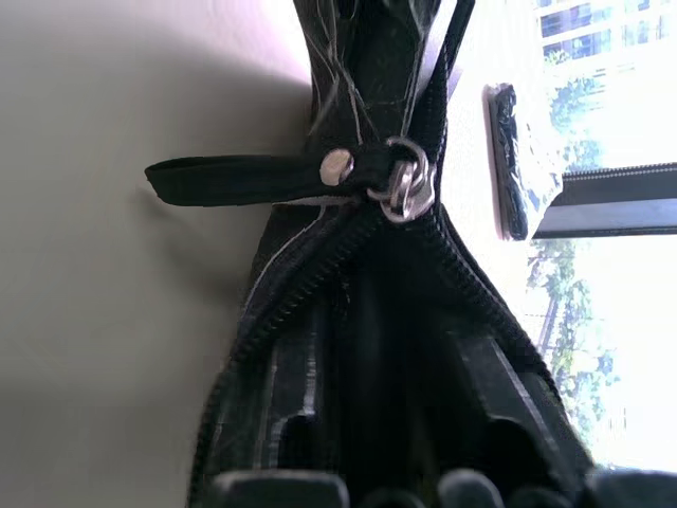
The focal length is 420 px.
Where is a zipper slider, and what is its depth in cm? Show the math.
Position in the image: (407, 198)
Edges: (390, 221), (419, 147)
Apparent size = √((419 − 390)² + (221 − 147)²) = 79 px
Real size ≈ 1.3 cm
Depth = focal length × real size ÷ apparent size = 420 × 1.3 ÷ 79 = 6.9 cm
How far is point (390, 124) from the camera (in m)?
0.072
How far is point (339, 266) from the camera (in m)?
0.069
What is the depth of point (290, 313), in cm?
6.7
